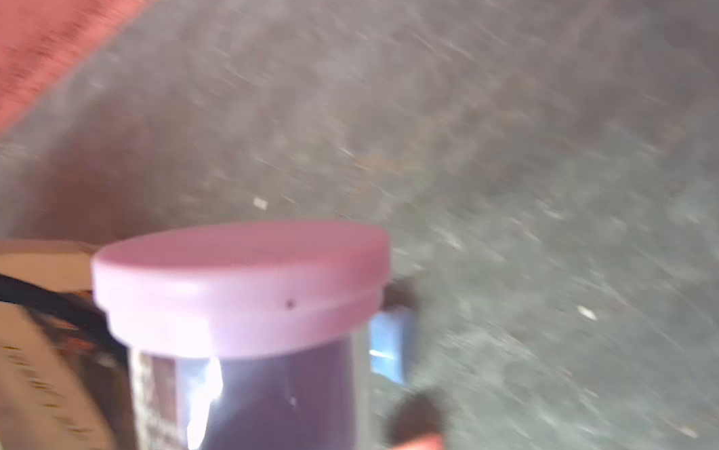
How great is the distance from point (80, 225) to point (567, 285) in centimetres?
44.6

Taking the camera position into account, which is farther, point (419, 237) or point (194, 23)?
point (194, 23)

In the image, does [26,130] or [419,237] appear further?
[26,130]

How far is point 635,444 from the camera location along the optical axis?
26.6 cm

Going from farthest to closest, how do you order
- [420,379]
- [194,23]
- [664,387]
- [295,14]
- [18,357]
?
[194,23]
[295,14]
[420,379]
[664,387]
[18,357]

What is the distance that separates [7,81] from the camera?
52.6 centimetres

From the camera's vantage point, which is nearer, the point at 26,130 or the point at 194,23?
the point at 194,23

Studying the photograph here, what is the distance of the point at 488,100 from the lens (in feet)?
1.087

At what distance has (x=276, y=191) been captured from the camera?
371mm

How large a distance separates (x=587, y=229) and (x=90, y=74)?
1.709 feet

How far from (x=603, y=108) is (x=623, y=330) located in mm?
120

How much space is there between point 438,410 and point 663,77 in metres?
0.221

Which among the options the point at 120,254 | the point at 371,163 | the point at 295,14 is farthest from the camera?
the point at 295,14

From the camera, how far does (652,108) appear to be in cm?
30.0

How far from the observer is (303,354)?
0.213 ft

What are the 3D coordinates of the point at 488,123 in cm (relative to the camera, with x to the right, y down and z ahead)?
(8.0, -6.2, 32.8)

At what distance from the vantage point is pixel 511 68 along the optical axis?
0.331 meters

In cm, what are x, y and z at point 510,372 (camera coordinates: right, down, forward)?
(8.4, 8.1, 29.1)

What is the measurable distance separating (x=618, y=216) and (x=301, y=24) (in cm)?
27.3

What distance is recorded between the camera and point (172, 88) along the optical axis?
0.440 m

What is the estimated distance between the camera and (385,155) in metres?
0.347

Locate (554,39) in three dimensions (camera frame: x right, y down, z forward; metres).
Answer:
(0.119, -0.110, 0.326)

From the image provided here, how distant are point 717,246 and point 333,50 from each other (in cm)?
27.1
